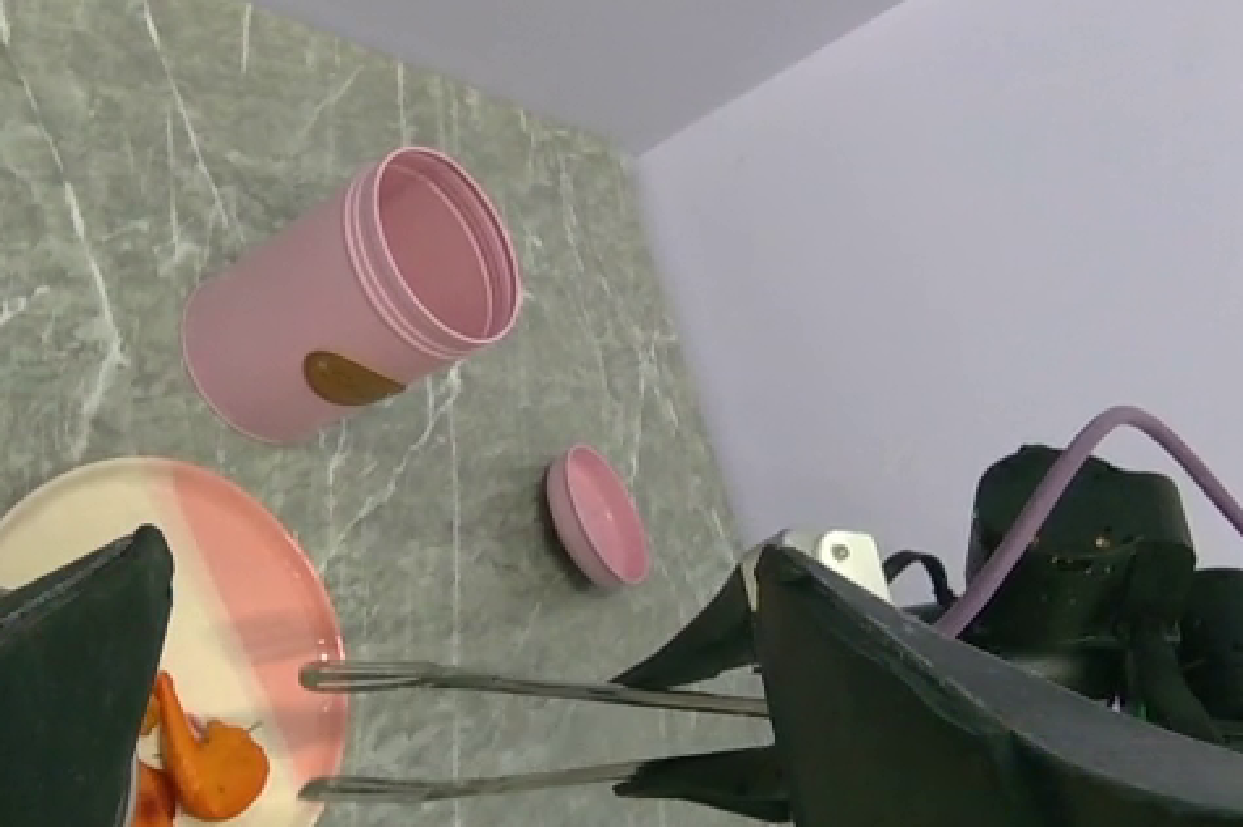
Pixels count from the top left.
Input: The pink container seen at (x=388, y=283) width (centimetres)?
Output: 9.9 centimetres.
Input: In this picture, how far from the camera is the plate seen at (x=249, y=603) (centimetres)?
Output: 52.5 centimetres.
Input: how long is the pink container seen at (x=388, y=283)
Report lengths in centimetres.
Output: 18.6 centimetres.
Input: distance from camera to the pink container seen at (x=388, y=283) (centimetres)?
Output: 47.0 centimetres.
